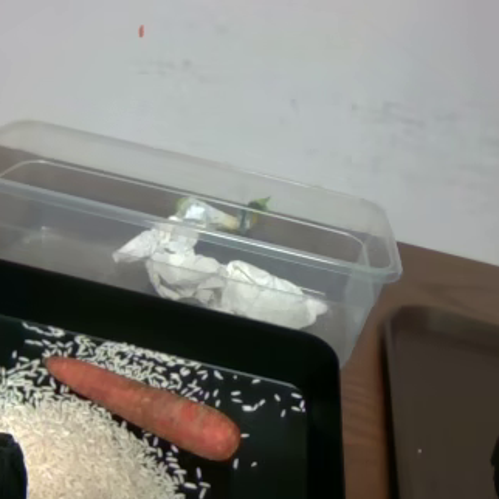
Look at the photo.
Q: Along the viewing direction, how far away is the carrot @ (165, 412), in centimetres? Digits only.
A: 28.4
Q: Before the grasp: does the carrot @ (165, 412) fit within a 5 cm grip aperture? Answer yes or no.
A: Yes
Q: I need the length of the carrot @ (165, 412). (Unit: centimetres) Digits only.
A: 12.8
